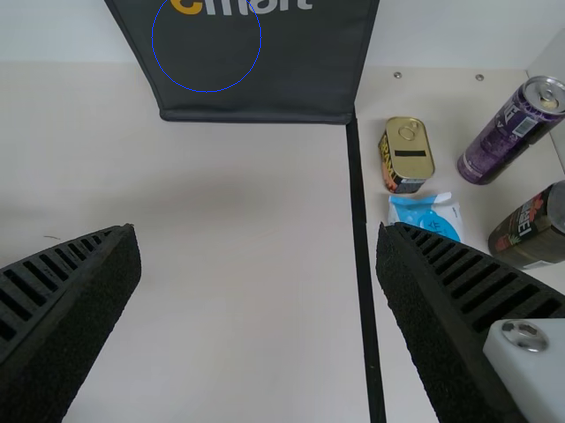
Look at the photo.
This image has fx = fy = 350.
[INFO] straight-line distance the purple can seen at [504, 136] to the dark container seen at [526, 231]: 0.116 meters
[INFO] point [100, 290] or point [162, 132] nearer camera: point [100, 290]
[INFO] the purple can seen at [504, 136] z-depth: 0.412 meters
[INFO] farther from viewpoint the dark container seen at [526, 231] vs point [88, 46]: point [88, 46]
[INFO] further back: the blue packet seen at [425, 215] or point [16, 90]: point [16, 90]
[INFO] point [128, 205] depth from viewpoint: 0.479 meters
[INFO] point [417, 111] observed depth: 0.557 meters
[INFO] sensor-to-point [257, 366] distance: 0.396 meters
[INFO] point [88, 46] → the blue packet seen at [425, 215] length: 0.583 meters
